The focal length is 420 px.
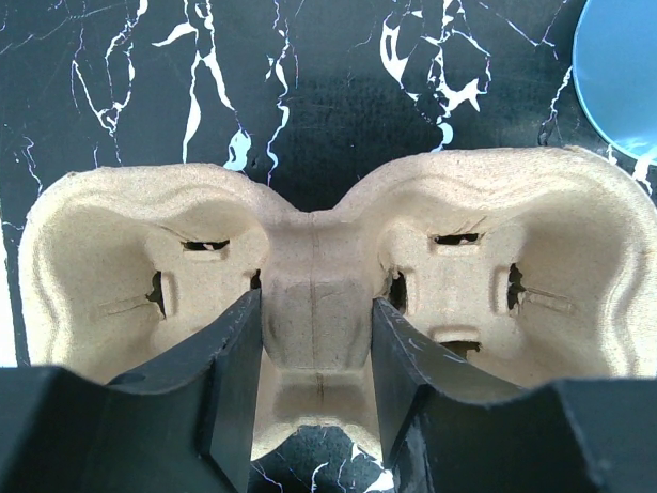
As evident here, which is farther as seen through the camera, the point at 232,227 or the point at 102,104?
the point at 102,104

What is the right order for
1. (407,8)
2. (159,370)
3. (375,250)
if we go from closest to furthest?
(159,370), (375,250), (407,8)

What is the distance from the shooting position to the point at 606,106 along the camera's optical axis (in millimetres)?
190

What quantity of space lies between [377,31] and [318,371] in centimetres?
15.6

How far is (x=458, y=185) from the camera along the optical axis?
0.129 meters

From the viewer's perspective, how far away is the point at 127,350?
17.2cm

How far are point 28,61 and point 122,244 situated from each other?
131 millimetres

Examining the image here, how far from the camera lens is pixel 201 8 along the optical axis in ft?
0.667

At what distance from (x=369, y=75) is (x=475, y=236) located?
0.305 ft

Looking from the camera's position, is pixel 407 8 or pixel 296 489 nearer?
pixel 407 8

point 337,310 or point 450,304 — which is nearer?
point 337,310

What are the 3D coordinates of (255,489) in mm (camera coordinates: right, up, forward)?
(-44, -149, 251)

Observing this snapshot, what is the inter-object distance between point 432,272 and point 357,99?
92 mm

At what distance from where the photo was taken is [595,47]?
0.613 ft

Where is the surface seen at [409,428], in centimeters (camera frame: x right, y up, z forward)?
(1.5, -3.3, 7.5)

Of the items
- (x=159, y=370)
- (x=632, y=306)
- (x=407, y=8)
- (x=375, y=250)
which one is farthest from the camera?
(x=407, y=8)

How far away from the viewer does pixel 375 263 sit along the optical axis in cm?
15.8

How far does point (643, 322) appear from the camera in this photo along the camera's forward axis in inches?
5.01

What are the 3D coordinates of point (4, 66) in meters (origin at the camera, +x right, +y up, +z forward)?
(-0.172, 0.096, 0.219)

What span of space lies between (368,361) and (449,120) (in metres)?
0.123

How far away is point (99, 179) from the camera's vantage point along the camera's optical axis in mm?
141

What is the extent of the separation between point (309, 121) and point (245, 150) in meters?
0.036

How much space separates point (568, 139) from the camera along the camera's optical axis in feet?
0.643
